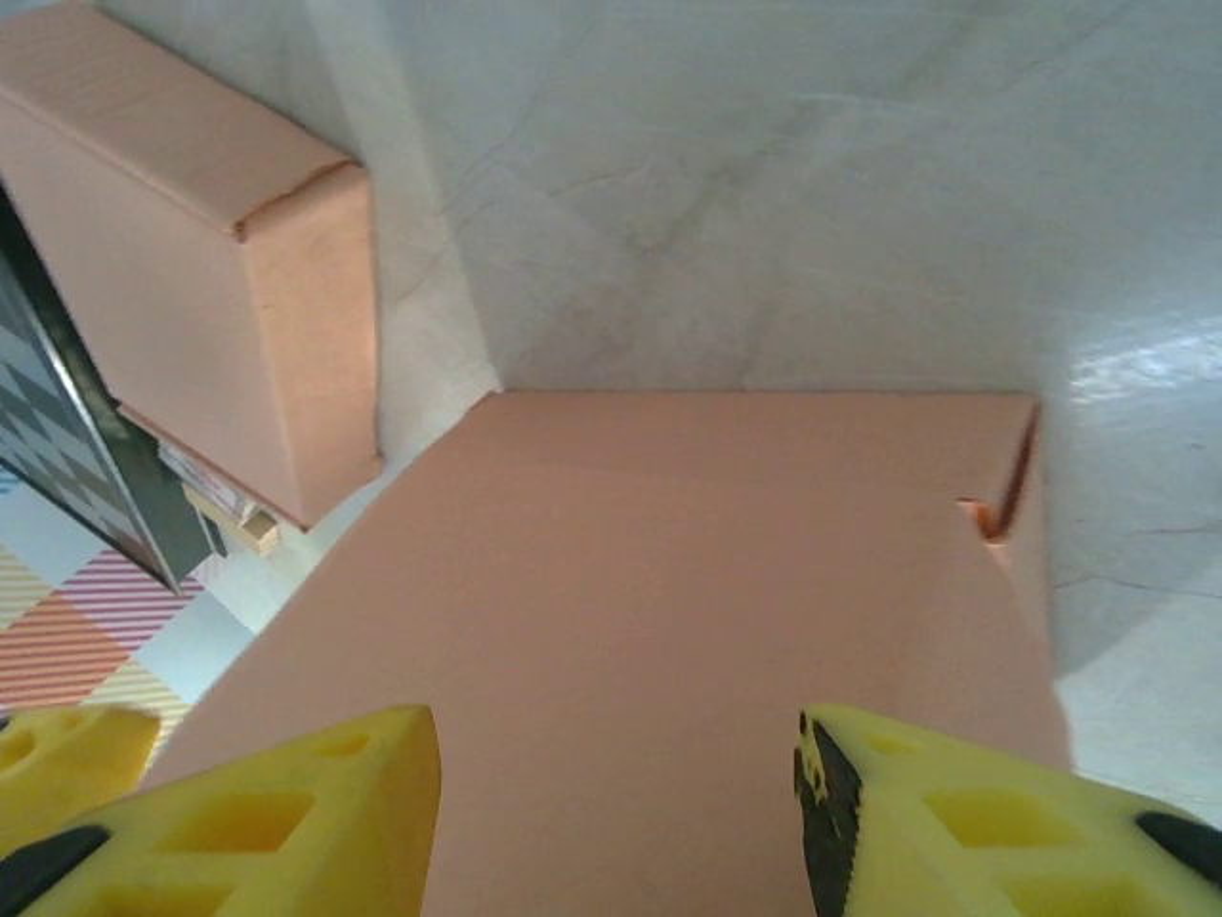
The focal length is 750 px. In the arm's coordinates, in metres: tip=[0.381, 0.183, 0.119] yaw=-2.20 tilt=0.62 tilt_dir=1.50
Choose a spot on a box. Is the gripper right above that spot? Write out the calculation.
Box: at (197, 228)
Going straight down, the gripper lands at: (869, 326)
Offset right in the picture ≈ -0.156 m
Offset up in the picture ≈ 0.004 m
Picture right, in the arm's axes = (cos(yaw), sin(yaw)) = (cos(-2.20), sin(-2.20)) = (-0.589, -0.808)
Picture up, in the arm's axes = (-sin(yaw), cos(yaw)) = (0.808, -0.589)
Move = offset right × picture right + offset up × picture up = -0.156 × (-0.589, -0.808) + 0.004 × (0.808, -0.589) = (0.095, 0.124) m
Goal = tip + move = (0.381, 0.183) + (0.095, 0.124) = (0.476, 0.307) m
Length of the move = √(0.095² + 0.124²) = 0.156 m
Lined up (within 0.02 m)? 0.156 ≥ 0.02, so no
